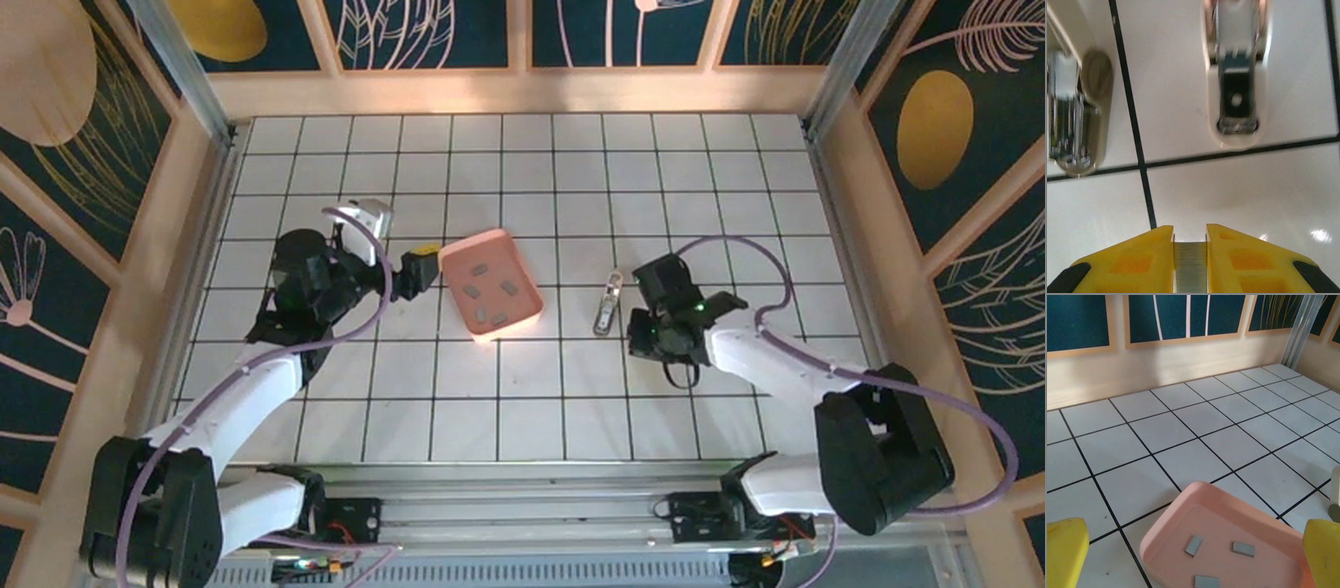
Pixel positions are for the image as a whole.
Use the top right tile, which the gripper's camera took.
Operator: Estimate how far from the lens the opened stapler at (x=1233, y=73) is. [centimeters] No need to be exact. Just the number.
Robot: 10
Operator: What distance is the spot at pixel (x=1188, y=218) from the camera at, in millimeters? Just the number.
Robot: 130
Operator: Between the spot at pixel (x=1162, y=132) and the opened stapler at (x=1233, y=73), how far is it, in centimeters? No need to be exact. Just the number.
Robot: 5
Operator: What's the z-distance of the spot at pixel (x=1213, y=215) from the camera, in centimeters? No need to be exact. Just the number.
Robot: 13
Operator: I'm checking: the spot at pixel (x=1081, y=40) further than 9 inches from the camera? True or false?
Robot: false
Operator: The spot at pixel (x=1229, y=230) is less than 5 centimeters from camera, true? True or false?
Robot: false
